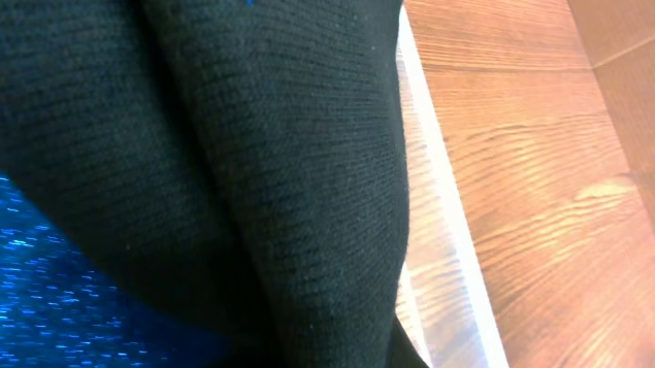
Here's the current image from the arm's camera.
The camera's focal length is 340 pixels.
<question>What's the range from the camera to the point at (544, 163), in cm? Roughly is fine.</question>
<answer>I'd say 48 centimetres.</answer>
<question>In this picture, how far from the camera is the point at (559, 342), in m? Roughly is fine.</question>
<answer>Approximately 0.40 metres.</answer>
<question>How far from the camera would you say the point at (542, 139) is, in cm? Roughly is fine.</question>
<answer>I'd say 49 centimetres.</answer>
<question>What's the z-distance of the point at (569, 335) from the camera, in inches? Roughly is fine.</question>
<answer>Roughly 16 inches.</answer>
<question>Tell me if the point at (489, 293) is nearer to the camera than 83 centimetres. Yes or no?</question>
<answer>yes</answer>
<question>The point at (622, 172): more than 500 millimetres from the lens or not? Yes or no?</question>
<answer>yes</answer>
